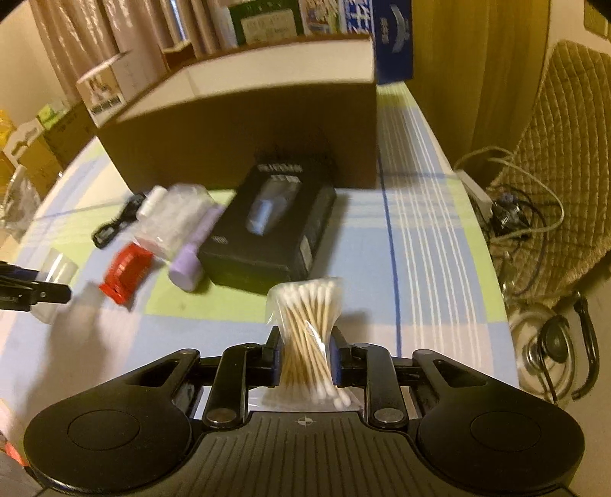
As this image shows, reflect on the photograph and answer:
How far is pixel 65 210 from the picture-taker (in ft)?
1.311

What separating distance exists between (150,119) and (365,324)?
0.293m

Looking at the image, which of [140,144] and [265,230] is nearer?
[265,230]

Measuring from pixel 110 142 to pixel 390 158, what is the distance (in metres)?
0.351

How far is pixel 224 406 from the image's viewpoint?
60mm

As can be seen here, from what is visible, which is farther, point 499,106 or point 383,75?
point 499,106

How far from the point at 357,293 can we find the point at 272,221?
0.085 metres

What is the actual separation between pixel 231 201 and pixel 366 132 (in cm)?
13.4

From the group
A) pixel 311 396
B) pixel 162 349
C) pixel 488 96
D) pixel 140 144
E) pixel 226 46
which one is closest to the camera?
pixel 311 396

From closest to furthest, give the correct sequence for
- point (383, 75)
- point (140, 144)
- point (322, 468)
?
1. point (322, 468)
2. point (140, 144)
3. point (383, 75)

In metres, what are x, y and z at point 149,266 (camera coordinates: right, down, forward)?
(-0.159, 0.002, 0.262)

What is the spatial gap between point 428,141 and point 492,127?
54.5cm

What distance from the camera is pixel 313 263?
24.2 centimetres

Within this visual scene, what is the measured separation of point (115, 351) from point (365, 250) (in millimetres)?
248

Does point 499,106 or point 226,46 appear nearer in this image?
point 499,106

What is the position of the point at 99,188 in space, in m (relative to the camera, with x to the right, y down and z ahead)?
(-0.370, -0.138, 0.406)

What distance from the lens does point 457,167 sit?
734 millimetres

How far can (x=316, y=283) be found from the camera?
15.0 cm

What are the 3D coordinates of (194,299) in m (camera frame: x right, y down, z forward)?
(-0.097, 0.030, 0.238)

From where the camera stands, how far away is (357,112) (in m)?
0.214

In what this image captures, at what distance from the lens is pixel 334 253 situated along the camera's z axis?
0.245m

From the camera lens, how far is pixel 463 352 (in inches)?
6.89

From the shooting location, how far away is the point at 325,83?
0.196 m
